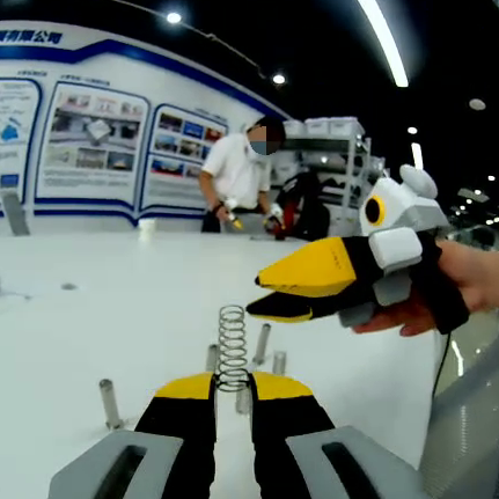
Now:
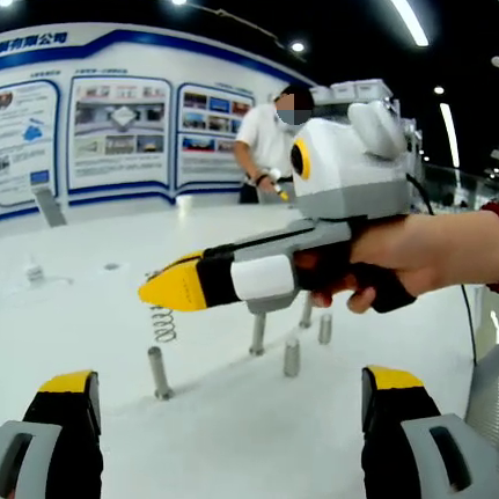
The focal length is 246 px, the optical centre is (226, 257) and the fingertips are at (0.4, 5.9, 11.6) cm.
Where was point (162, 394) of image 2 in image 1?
[113, 425]
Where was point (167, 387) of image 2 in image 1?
[118, 419]
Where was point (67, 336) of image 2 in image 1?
[20, 357]
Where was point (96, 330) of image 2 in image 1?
[49, 354]
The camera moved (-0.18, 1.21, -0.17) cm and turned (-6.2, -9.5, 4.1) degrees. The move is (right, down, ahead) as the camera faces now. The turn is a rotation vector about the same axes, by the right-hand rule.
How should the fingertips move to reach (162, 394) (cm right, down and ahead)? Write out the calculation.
In image 1: (113, 425)
Lens distortion: too large to triangulate
Estimated depth ≈ 19.1 cm
Right of the camera ≈ -5.7 cm
Down from the camera ≈ 12.3 cm
Offset = (right, down, depth) - fingertips = (-5.7, 12.3, 19.1) - (0.4, 5.9, 11.6) = (-6.1, 6.4, 7.5) cm
Would closing now pinch that exact spot? no
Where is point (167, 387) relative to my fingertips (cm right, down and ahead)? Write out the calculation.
In image 1: (118, 419)
Lens distortion: too large to triangulate
Estimated depth ≈ 19.1 cm
Right of the camera ≈ -5.2 cm
Down from the camera ≈ 11.5 cm
Offset = (right, down, depth) - fingertips = (-5.2, 11.5, 19.1) - (0.4, 5.9, 11.6) = (-5.6, 5.6, 7.5) cm
Would closing now pinch that exact spot? no
